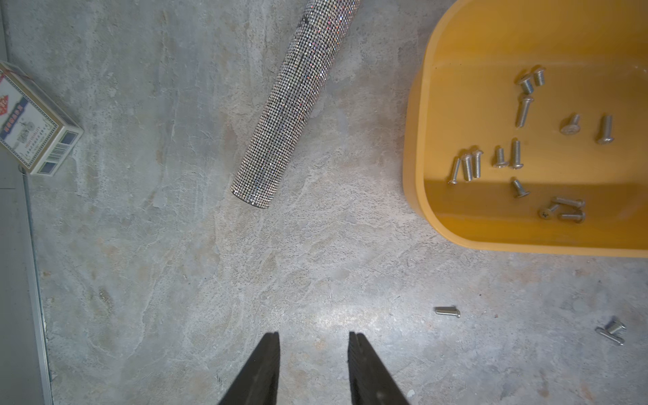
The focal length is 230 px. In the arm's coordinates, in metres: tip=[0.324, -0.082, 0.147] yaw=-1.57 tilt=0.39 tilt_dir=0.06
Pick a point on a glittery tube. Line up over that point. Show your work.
Glittery tube: at (327, 17)
Spot straight below the gripper: (320, 252)
Error right in the picture ≈ 0.007 m
Error up in the picture ≈ 0.182 m
Picture right, in the arm's axes = (cos(yaw), sin(yaw)) = (cos(-1.57), sin(-1.57)) = (0.001, -1.000)
Picture up, in the arm's axes = (-sin(yaw), cos(yaw)) = (1.000, 0.001)
Move = error right · picture right + error up · picture up = 0.007 · (0.001, -1.000) + 0.182 · (1.000, 0.001) = (0.182, -0.007) m
New position = tip + move = (0.324, -0.082) + (0.182, -0.007) = (0.506, -0.089) m
Distance to move = √(0.182² + (-0.007)²) = 0.182 m
Lined up before moving (within 0.02 m)? 0.182 ≥ 0.02, so no
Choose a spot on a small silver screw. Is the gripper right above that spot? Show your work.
Small silver screw: at (570, 128)
Spot straight below the gripper: (320, 252)
Error right in the picture ≈ 0.225 m
Error up in the picture ≈ 0.110 m
Picture right, in the arm's axes = (cos(yaw), sin(yaw)) = (cos(-1.57), sin(-1.57)) = (0.001, -1.000)
Picture up, in the arm's axes = (-sin(yaw), cos(yaw)) = (1.000, 0.001)
Move = error right · picture right + error up · picture up = 0.225 · (0.001, -1.000) + 0.110 · (1.000, 0.001) = (0.110, -0.225) m
New position = tip + move = (0.324, -0.082) + (0.110, -0.225) = (0.434, -0.307) m
Distance to move = √(0.110² + (-0.225)²) = 0.250 m
Lined up (within 0.02 m)? 0.250 ≥ 0.02, so no
